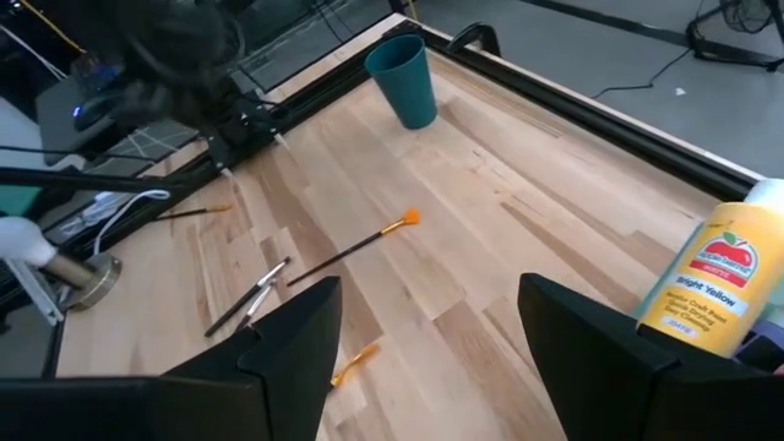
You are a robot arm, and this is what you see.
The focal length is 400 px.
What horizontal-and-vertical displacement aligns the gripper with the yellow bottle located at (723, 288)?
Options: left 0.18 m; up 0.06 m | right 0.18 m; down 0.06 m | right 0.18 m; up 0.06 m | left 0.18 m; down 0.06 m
right 0.18 m; down 0.06 m
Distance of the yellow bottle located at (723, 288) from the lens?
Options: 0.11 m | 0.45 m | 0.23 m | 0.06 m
0.23 m
